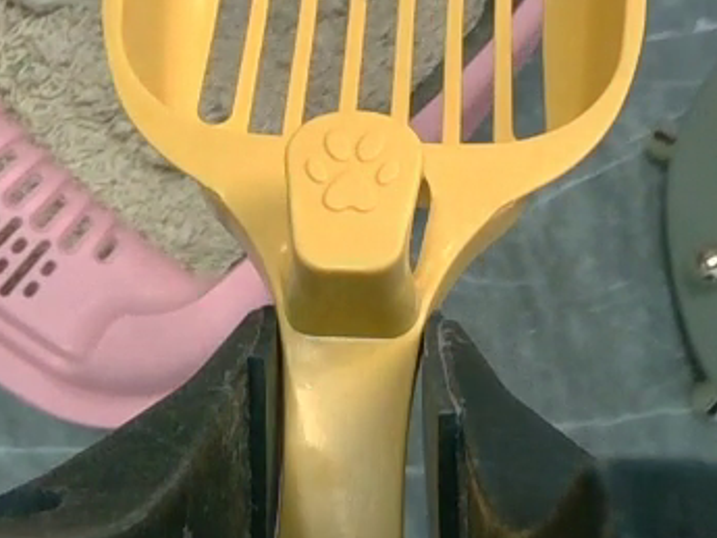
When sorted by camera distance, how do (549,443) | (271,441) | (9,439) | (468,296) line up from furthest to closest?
(468,296), (9,439), (271,441), (549,443)

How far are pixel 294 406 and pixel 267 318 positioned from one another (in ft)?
0.05

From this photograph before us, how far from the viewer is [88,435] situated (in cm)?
39.4

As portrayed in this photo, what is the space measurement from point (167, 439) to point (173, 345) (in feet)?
0.80

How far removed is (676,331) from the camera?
528 mm

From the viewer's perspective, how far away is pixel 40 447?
0.39 m

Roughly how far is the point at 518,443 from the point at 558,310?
420 mm

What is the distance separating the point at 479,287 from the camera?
48.0cm

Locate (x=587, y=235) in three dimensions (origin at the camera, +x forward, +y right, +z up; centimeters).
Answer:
(51.1, 13.1, 1.9)

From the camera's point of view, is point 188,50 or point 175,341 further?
point 175,341

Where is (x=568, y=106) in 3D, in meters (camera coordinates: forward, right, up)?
(0.176, 0.042, 0.032)

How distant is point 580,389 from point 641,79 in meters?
0.19

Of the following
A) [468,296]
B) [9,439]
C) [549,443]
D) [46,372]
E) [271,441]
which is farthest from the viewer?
[468,296]

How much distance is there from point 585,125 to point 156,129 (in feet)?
0.24

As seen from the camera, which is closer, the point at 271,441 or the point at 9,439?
the point at 271,441

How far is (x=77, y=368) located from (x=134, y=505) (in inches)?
10.41

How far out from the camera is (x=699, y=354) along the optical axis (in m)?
0.50

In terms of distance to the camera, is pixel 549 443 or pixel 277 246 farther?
pixel 277 246

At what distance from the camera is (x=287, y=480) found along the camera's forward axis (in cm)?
12.6

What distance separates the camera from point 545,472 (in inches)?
3.15

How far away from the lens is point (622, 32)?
0.539 ft

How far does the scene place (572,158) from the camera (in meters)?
0.15

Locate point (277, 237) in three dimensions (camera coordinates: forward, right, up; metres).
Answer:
(0.142, -0.013, 0.005)
